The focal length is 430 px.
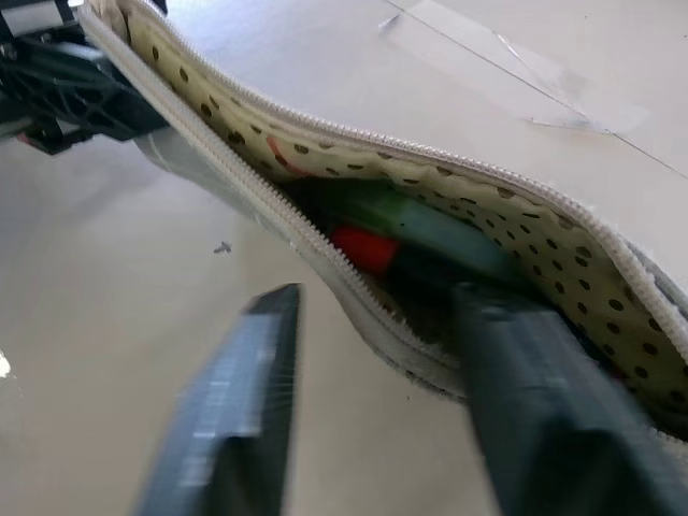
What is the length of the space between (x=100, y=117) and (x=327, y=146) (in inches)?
3.94

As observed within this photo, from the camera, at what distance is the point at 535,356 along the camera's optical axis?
63 millimetres

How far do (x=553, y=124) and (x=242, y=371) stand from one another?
0.940ft

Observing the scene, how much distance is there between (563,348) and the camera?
64 millimetres

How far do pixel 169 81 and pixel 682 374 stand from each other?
138 mm

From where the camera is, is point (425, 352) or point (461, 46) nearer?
point (425, 352)

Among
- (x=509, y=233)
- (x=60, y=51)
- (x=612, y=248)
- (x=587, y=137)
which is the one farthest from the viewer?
(x=587, y=137)

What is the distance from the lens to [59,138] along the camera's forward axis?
17.2 cm

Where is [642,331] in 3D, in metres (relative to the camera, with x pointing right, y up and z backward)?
(0.061, -0.015, -0.084)

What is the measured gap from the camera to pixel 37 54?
5.68 inches

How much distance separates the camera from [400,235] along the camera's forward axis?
11.6 cm

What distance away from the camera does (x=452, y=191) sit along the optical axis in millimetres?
102

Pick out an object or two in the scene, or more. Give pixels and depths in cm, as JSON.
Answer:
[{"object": "markers", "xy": [419, 243], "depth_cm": 11.4}]

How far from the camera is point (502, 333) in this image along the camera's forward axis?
0.070 metres

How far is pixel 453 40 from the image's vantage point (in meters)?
0.328

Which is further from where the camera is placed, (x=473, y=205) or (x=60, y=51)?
(x=60, y=51)

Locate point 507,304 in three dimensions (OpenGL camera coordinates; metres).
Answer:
(0.032, -0.009, -0.079)

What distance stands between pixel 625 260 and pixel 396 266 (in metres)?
0.056
